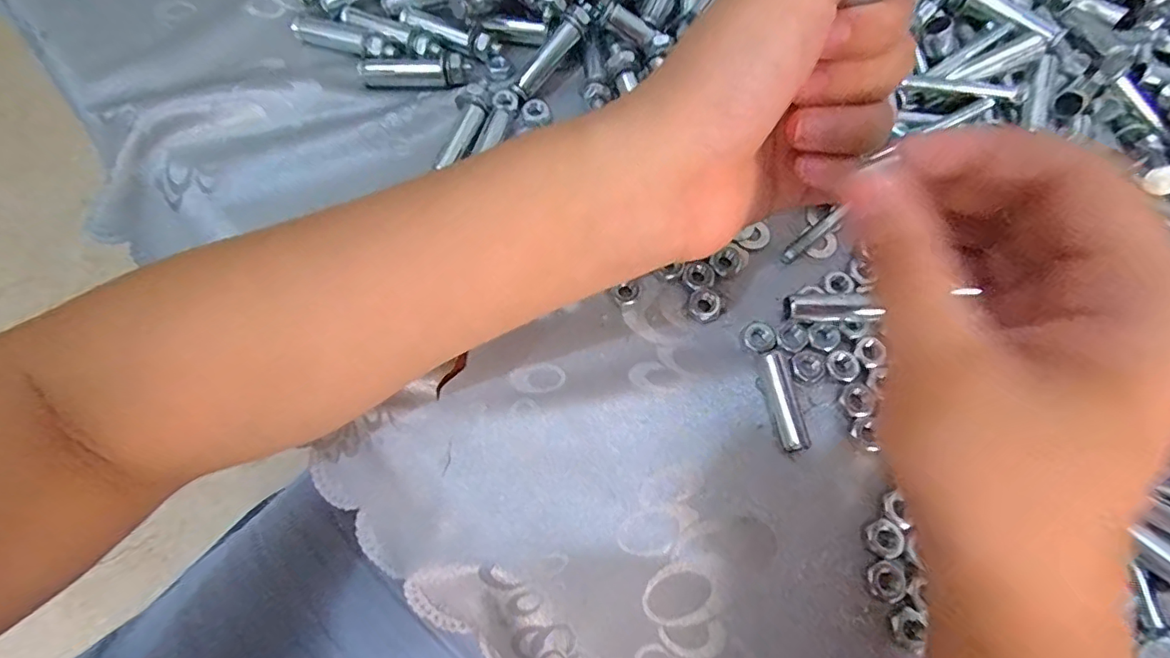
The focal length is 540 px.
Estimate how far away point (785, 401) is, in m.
0.210
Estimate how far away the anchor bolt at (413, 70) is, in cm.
26.6
